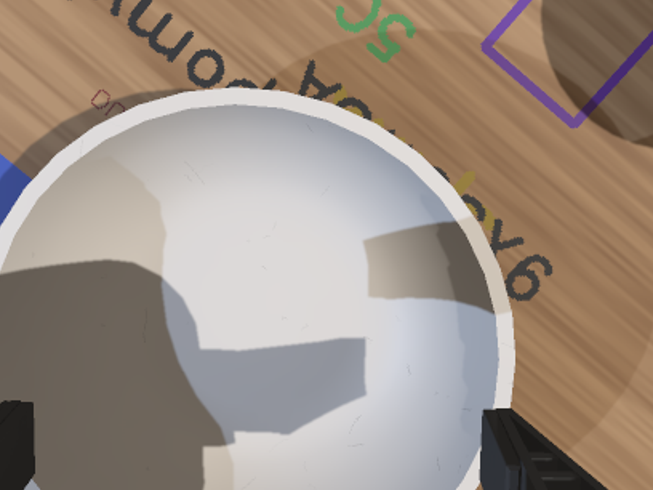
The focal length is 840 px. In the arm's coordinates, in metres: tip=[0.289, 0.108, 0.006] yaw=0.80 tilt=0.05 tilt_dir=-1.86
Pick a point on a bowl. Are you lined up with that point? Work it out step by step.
Bowl: at (245, 322)
Going straight down, the gripper lands at: (285, 338)
Offset right in the image ≈ -0.009 m
Offset up in the image ≈ 0.004 m
Image right, in the arm's axes = (cos(yaw), sin(yaw)) = (cos(0.80), sin(0.80)) = (0.697, 0.717)
Image up, in the arm's axes = (-sin(yaw), cos(yaw)) = (-0.717, 0.697)
Move = offset right × image right + offset up × image up = -0.009 × (0.697, 0.717) + 0.004 × (-0.717, 0.697) = (-0.009, -0.004) m
New position = tip + move = (0.289, 0.108) + (-0.009, -0.004) = (0.280, 0.104) m
Length of the move = √((-0.009)² + (-0.004)²) = 0.010 m
Lined up (within 0.02 m)? 0.010 < 0.02, so yes
